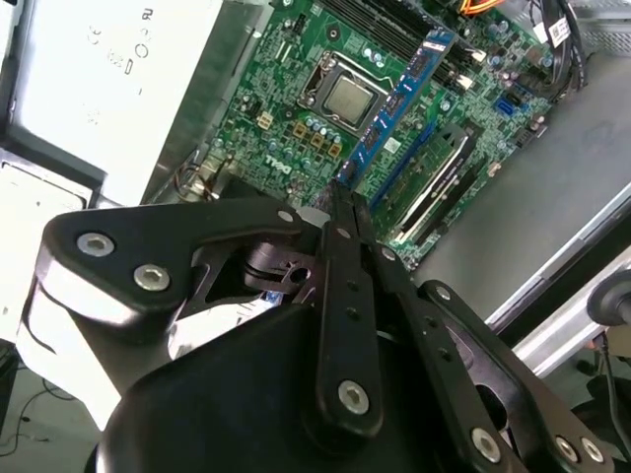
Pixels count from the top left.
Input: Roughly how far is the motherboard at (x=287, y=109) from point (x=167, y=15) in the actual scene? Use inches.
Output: 6.6in
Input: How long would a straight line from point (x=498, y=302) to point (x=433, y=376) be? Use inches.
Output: 9.4in
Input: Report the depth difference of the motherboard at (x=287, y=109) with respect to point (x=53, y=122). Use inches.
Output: 5.3in
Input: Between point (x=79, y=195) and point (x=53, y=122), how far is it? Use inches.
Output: 1.6in
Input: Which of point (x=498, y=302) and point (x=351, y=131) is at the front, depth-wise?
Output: Point (x=498, y=302)
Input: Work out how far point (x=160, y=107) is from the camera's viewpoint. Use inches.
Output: 8.1in
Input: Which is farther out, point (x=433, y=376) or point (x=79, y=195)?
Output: Point (x=79, y=195)
